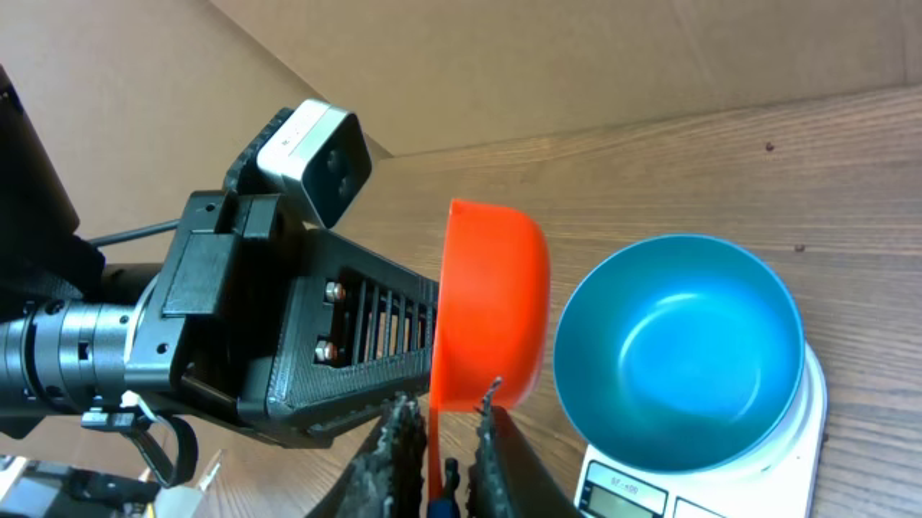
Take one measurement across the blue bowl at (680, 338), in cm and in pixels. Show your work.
Physical size ≈ 16.1 cm
Edges: (670, 236), (688, 470)
Apparent size = √((688 - 670)² + (470 - 236)²) = 235 px
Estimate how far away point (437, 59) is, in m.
0.622
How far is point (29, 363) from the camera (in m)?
0.149
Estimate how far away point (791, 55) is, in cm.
40.2
